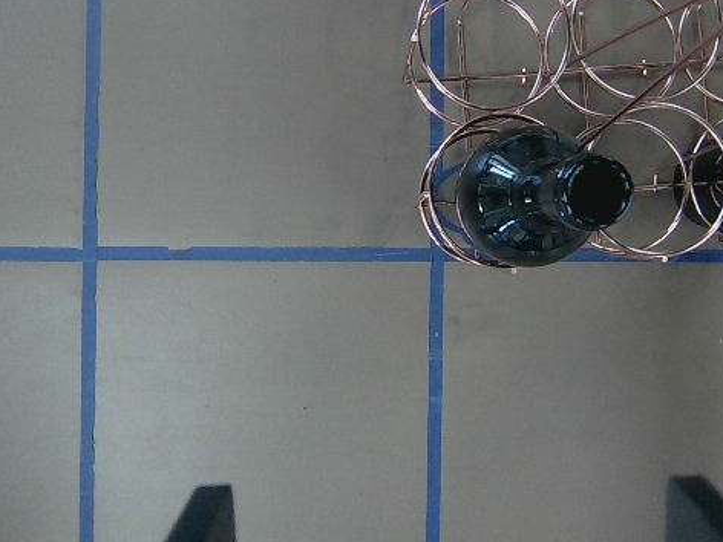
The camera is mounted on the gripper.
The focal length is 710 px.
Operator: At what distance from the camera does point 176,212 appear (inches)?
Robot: 19.9 inches
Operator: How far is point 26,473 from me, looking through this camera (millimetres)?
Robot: 517 millimetres
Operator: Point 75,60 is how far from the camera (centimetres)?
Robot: 50.0 centimetres
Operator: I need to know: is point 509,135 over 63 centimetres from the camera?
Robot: no
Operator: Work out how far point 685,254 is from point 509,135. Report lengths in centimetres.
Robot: 23.4 centimetres
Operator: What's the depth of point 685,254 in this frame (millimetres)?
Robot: 503 millimetres
